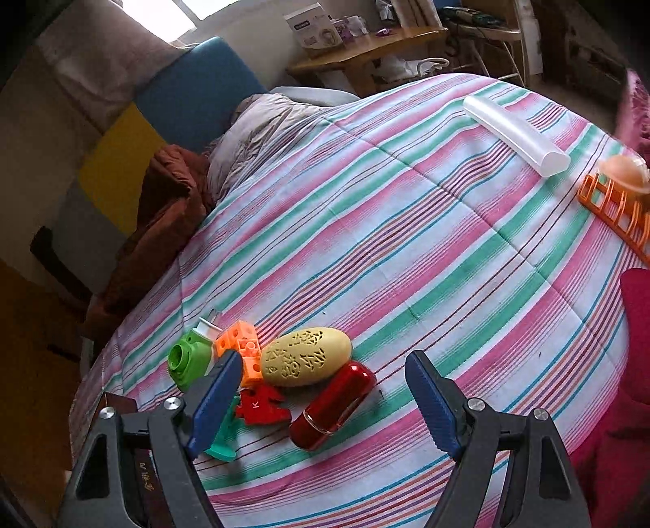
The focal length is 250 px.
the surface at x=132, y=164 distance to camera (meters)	0.610
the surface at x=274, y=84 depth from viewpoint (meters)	0.846
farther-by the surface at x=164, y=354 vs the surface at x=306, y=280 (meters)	0.053
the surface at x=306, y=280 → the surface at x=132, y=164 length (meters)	0.861
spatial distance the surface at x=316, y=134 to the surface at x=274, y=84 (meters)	0.855
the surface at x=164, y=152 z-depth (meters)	0.387
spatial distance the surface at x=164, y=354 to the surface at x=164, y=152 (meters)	0.398
